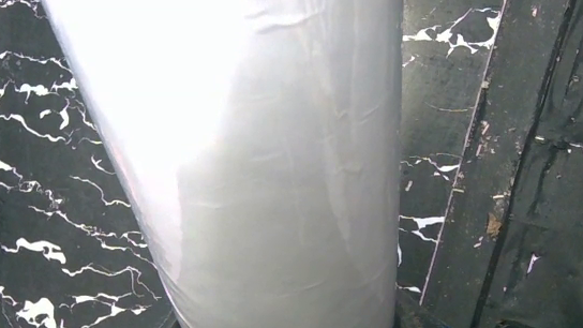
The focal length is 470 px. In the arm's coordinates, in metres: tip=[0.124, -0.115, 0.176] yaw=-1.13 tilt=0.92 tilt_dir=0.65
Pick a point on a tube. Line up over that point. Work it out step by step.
Tube: pixel (235, 68)
Spot straight below the gripper: (365, 263)
Offset right in the picture ≈ 0.018 m, ignoring height (the point only appears left of the landing spot because of the viewpoint)
Offset up in the picture ≈ 0.038 m
Picture right, in the arm's axes = (cos(yaw), sin(yaw)) = (cos(-1.13), sin(-1.13)) = (0.427, -0.904)
Picture up, in the arm's axes = (-sin(yaw), cos(yaw)) = (0.904, 0.427)
Move = offset right * picture right + offset up * picture up = 0.018 * (0.427, -0.904) + 0.038 * (0.904, 0.427) = (0.042, 0.000) m
New position = tip + move = (0.124, -0.115) + (0.042, 0.000) = (0.166, -0.115) m
Length of the move = sqrt(0.042^2 + 0.000^2) = 0.042 m
Lined up to begin with (within 0.02 m)? 0.042 >= 0.02, so no
